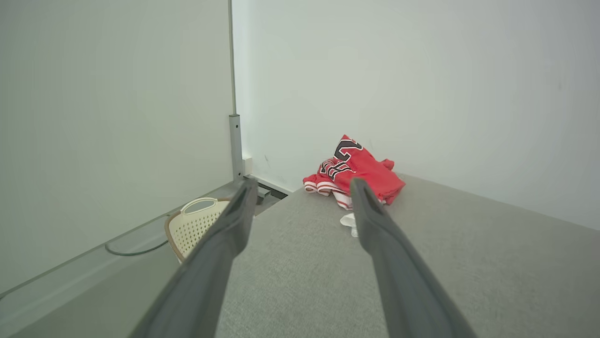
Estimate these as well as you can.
what depth is the basket at pixel (x=197, y=226) at
=> 74.2 centimetres
what depth is the spot at pixel (x=182, y=216) at
=> 70.8 centimetres
what depth is the spot at pixel (x=335, y=120) at
=> 79.4 centimetres
what depth is the spot at pixel (x=165, y=12) at
=> 65.5 centimetres
